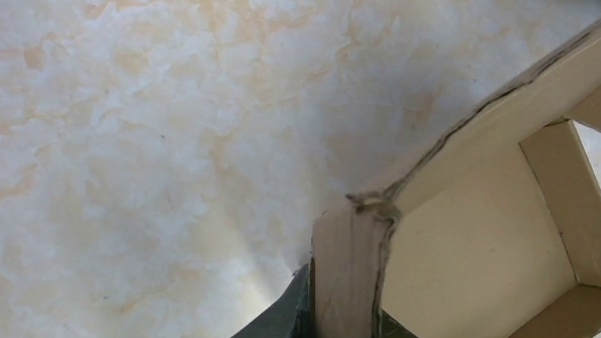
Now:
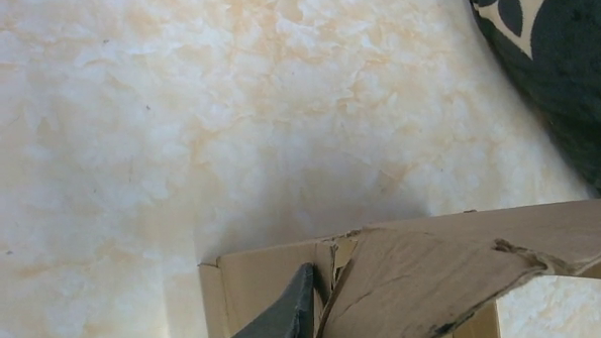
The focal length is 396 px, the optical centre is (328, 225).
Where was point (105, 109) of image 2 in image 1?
[129, 152]
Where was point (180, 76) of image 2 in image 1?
[179, 95]
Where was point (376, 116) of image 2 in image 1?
[382, 52]
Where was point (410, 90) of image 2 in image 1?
[413, 6]
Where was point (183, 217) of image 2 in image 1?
[227, 223]
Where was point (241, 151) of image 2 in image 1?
[258, 143]
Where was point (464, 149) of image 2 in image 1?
[495, 46]
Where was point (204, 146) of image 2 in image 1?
[223, 152]
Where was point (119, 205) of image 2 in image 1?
[171, 231]
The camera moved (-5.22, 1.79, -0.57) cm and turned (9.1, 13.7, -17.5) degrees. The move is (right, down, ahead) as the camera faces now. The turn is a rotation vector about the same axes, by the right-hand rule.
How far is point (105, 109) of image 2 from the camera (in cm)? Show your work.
Same point in image 1: (129, 152)
Lens distortion: small
Corrected for the turn = (129, 152) rotated by (-9.1, -13.7, 17.5) degrees = (30, 130)
Shift in x = 30 - 105 = -75 px
Pixels from centre = 30 - 328 = -298 px
Depth = (focal length * move right - pixels from centre * move ahead) / shift = (396 * (-5.22) - (-298) * (-0.57)) / (-75) = (-2067.12 - 169.86) / (-75) = -2236.98 / (-75) = 29.8 cm
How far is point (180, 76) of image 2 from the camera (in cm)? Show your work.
Same point in image 1: (179, 95)
Lens distortion: small
Corrected for the turn = (179, 95) rotated by (-9.1, -13.7, 17.5) degrees = (113, 95)
Shift in x = 113 - 180 = -67 px
Pixels from centre = 113 - 328 = -215 px
Depth = (focal length * move right - pixels from centre * move ahead) / shift = (396 * (-5.22) - (-215) * (-0.57)) / (-67) = (-2067.12 - 122.55) / (-67) = -2189.67 / (-67) = 32.7 cm
